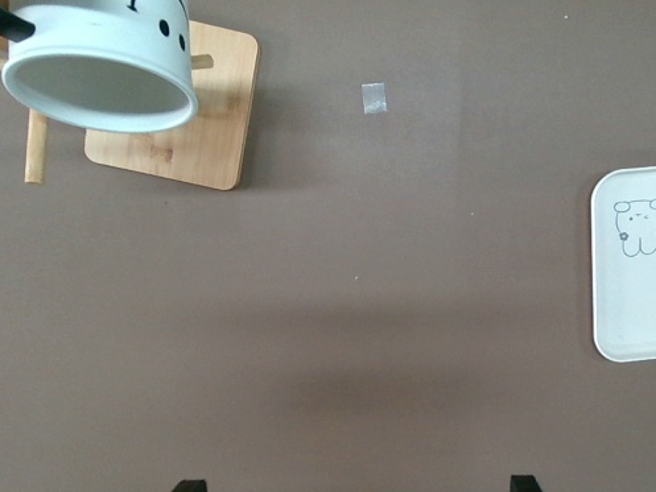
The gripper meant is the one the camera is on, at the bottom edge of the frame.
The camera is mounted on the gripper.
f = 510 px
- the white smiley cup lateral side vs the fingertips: Left.
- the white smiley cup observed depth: 25.1 centimetres.
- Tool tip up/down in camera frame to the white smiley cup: Up.
